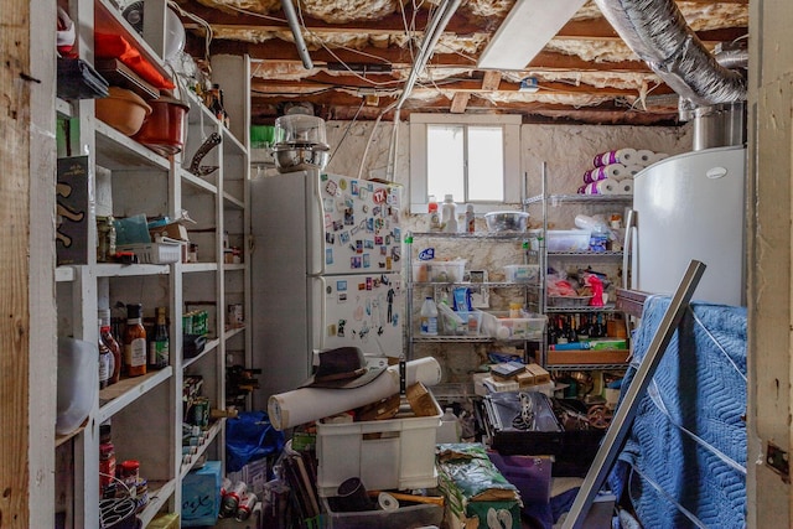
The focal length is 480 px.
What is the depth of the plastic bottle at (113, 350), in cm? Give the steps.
Opposite edges: (104, 309), (116, 382)
Physical span ≈ 21.2 cm
Span in the image = sqrt((116 - 104)^2 + (382 - 309)^2) = 74 px
Depth = focal length * physical span / span in the image = 480 * 21.2 / 74 = 137.5 cm
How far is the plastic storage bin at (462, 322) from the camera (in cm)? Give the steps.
Opposite edges: (440, 320), (479, 320)
Physical span ≈ 29.8 cm
Span in the image = 479 - 440 = 39 px
Depth = focal length * physical span / span in the image = 480 * 29.8 / 39 = 366.8 cm
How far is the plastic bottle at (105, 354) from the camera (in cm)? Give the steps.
Opposite edges: (101, 319), (104, 388)
Physical span ≈ 19.0 cm
Span in the image = sqrt((104 - 101)^2 + (388 - 319)^2) = 69 px
Depth = focal length * physical span / span in the image = 480 * 19.0 / 69 = 132.2 cm
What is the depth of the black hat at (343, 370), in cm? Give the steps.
Opposite edges: (301, 387), (386, 361)
Physical span ≈ 34.2 cm
Span in the image = sqrt((386 - 301)^2 + (387 - 361)^2) = 89 px
Depth = focal length * physical span / span in the image = 480 * 34.2 / 89 = 184.4 cm
